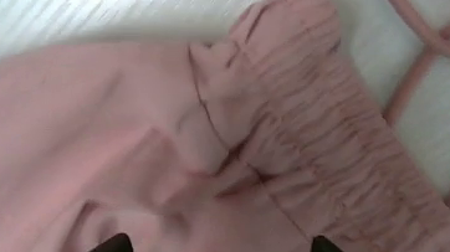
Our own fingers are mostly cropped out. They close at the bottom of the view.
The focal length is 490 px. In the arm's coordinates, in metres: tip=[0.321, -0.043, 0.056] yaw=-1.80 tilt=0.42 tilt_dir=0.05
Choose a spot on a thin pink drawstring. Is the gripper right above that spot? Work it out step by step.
Thin pink drawstring: pixel (445, 32)
Where the gripper would land: (236, 189)
Error right in the image ~ 0.068 m
Error up in the image ~ 0.056 m
Image right, in the arm's axes = (cos(yaw), sin(yaw)) = (cos(-1.80), sin(-1.80)) = (-0.227, -0.974)
Image up, in the arm's axes = (-sin(yaw), cos(yaw)) = (0.974, -0.227)
Move = error right * image right + error up * image up = 0.068 * (-0.227, -0.974) + 0.056 * (0.974, -0.227) = (0.039, -0.079) m
Target = tip + move = (0.321, -0.043) + (0.039, -0.079) = (0.360, -0.122) m
Distance to move = sqrt(0.039**2 + (-0.079)**2) = 0.088 m
Lined up (within 0.02 m)? 0.088 >= 0.02, so no
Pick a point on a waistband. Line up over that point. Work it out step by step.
Waistband: pixel (339, 147)
Where the gripper would land: (236, 189)
Error right in the image ~ 0.037 m
Error up in the image ~ 0.019 m
Image right, in the arm's axes = (cos(yaw), sin(yaw)) = (cos(-1.80), sin(-1.80)) = (-0.227, -0.974)
Image up, in the arm's axes = (-sin(yaw), cos(yaw)) = (0.974, -0.227)
Move = error right * image right + error up * image up = 0.037 * (-0.227, -0.974) + 0.019 * (0.974, -0.227) = (0.010, -0.040) m
Target = tip + move = (0.321, -0.043) + (0.010, -0.040) = (0.331, -0.083) m
Distance to move = sqrt(0.010**2 + (-0.040)**2) = 0.041 m
Lined up before the move (within 0.02 m)? 0.041 >= 0.02, so no
